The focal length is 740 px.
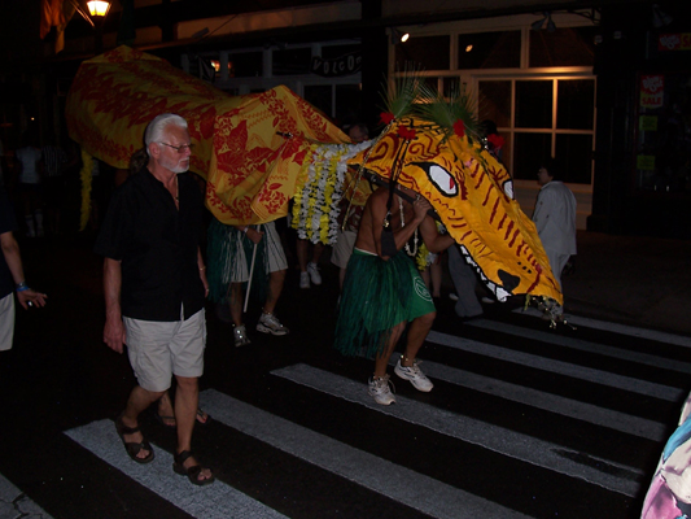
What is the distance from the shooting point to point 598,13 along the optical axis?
1262cm

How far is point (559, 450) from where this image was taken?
4.86 m

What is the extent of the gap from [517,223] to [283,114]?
8.01ft

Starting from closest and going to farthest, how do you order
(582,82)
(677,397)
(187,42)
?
(677,397) < (582,82) < (187,42)

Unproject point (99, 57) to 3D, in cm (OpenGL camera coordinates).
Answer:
(-293, 240, -872)

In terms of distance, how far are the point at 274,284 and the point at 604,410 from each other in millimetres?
3223

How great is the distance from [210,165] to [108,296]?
2.55m

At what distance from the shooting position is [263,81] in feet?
63.5

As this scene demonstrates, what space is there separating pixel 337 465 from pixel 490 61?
1149 centimetres

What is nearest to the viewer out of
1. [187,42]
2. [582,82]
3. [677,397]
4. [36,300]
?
[36,300]

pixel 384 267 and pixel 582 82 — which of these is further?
pixel 582 82

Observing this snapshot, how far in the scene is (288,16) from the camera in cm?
1772

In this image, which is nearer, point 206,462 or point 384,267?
point 206,462

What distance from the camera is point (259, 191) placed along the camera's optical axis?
5.98 metres

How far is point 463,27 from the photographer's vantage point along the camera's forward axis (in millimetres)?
14680

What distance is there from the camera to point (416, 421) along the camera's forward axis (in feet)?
17.4

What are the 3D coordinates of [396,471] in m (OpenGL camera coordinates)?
(0.31, -1.30, -4.52)

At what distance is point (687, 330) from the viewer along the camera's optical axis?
7.92 m

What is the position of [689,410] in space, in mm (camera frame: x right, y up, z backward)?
(839, -369, -1803)

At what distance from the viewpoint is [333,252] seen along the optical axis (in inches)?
338

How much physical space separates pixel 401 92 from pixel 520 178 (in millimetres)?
9606

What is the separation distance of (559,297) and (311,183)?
2.20 meters

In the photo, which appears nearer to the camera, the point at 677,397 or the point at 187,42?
the point at 677,397
